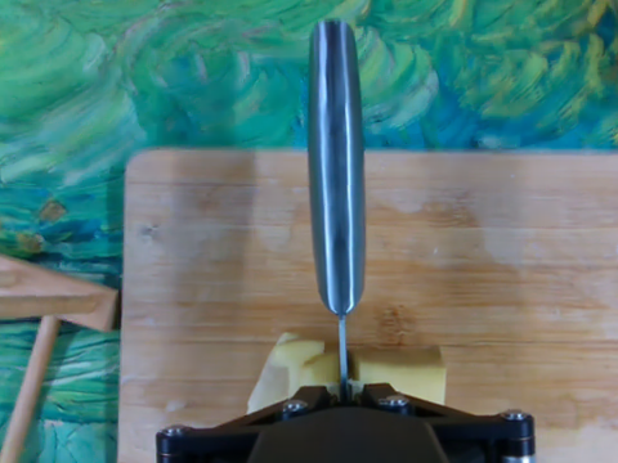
Prompt: i need the depth for the surface at [22, 53]
(Unit: centimeters) Spell it out.
Response: Thirty-two centimetres.

Prompt: i need the depth for the surface at [531, 102]
(Unit: centimeters) Spell it out.
Response: Twenty-nine centimetres.

Prompt: i need the depth for the surface at [125, 380]
(Unit: centimeters) Spell it out.
Response: Twenty-nine centimetres.

Prompt: i need the depth for the surface at [149, 360]
(Unit: centimeters) Spell it out.
Response: Twenty-nine centimetres.

Prompt: i need the depth for the surface at [492, 90]
(Unit: centimeters) Spell it out.
Response: Thirty centimetres.

Prompt: i need the depth for the surface at [8, 149]
(Unit: centimeters) Spell it out.
Response: Thirty-two centimetres.

